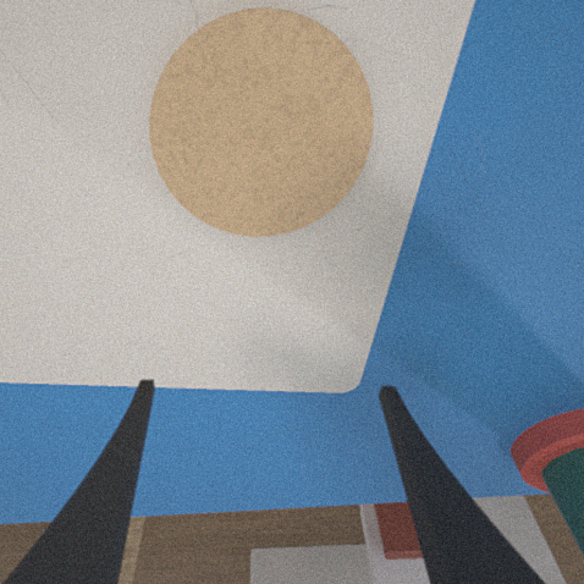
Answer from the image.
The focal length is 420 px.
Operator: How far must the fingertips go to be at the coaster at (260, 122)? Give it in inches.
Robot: 4 in.
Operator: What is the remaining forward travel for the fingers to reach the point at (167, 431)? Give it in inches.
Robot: 4 in.
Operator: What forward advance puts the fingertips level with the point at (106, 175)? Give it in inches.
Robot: 4 in.
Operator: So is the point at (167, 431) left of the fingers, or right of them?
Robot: Left.
